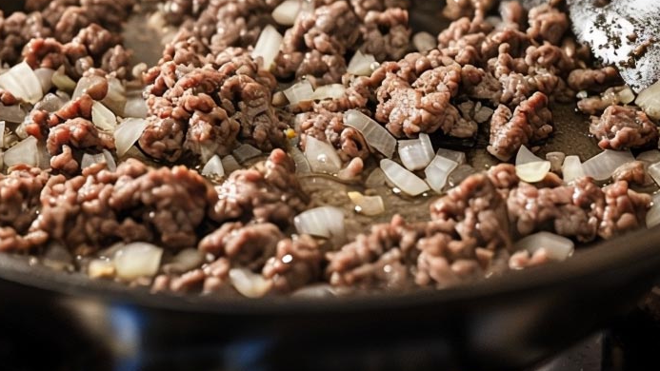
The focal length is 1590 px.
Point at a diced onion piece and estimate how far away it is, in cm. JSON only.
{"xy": [548, 245], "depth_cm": 47.6}
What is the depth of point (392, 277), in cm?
45.0
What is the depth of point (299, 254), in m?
0.45
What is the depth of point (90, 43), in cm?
58.4
